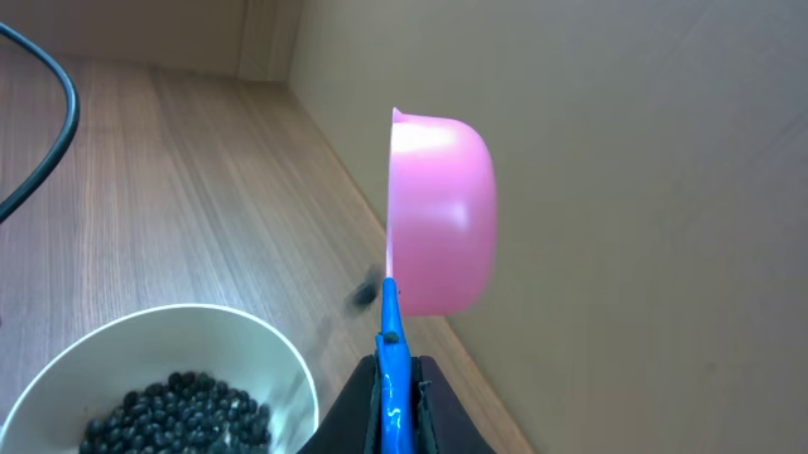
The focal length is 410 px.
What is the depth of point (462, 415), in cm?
6.5
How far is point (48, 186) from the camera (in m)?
0.478
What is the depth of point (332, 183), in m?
0.681
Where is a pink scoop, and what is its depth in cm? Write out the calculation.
Pixel: (442, 197)
Edges: (388, 211), (495, 211)
Size in pixels = 495 − 388 = 107 px
Physical size ≈ 3.7 cm
Depth = focal length × physical size / size in pixels = 410 × 3.7 / 107 = 14.2 cm
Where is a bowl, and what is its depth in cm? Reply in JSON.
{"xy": [200, 338], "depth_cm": 31.4}
